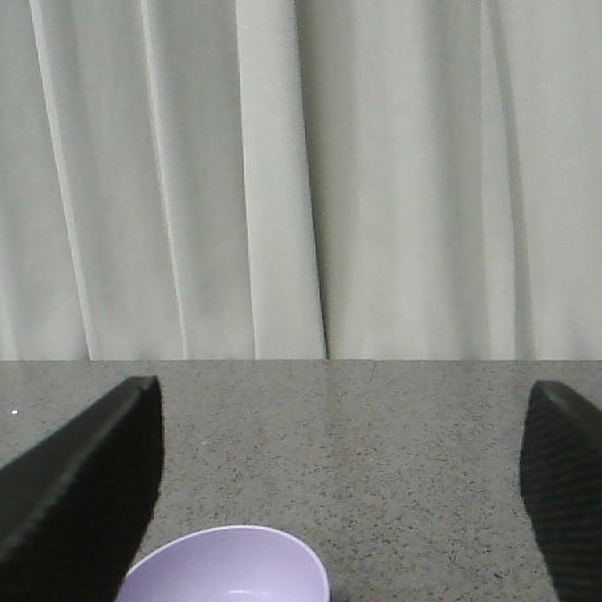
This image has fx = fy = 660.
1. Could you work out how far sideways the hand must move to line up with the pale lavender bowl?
Left: 6.9 centimetres
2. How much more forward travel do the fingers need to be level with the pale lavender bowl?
Roughly 24.2 centimetres
